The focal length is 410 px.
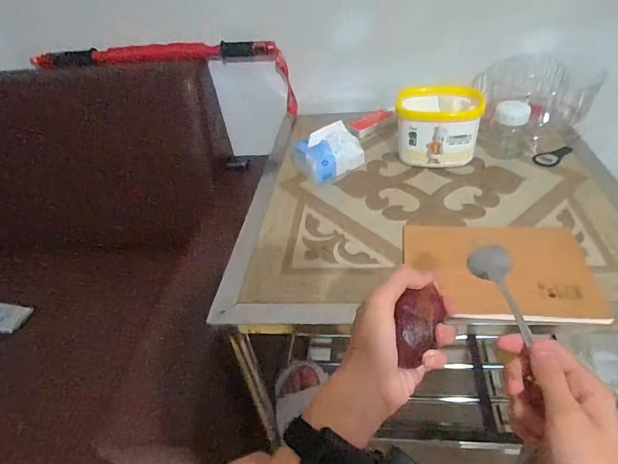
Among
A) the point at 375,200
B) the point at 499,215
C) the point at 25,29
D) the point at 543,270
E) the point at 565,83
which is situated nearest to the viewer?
the point at 543,270

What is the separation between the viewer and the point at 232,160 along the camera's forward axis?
1050 millimetres

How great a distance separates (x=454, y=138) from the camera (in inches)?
29.05

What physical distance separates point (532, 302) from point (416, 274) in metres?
0.272

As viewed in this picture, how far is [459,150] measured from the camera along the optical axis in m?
0.748

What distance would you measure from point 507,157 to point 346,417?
668mm

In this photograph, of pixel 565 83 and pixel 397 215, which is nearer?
pixel 397 215

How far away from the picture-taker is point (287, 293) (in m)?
0.589

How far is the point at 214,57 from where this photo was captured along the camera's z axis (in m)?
1.004

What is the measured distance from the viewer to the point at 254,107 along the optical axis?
1.065 m

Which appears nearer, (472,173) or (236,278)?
(236,278)

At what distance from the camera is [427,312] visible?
0.342 meters

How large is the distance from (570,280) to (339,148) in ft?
1.491

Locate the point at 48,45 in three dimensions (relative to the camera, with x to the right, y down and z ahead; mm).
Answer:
(-715, -514, 1183)

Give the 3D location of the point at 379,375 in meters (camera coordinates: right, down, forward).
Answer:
(0.058, 0.117, 0.329)

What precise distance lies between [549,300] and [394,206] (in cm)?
29.3

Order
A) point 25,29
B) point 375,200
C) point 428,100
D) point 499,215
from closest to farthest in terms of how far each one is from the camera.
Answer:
point 499,215
point 375,200
point 428,100
point 25,29

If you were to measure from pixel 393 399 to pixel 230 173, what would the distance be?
2.663 feet

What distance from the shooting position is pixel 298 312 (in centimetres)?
56.5

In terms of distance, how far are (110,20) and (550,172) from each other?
4.433 ft

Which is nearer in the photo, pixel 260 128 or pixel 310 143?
pixel 310 143

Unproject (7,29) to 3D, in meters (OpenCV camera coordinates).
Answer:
(-0.754, -0.509, 1.084)

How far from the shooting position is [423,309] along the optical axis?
1.129ft
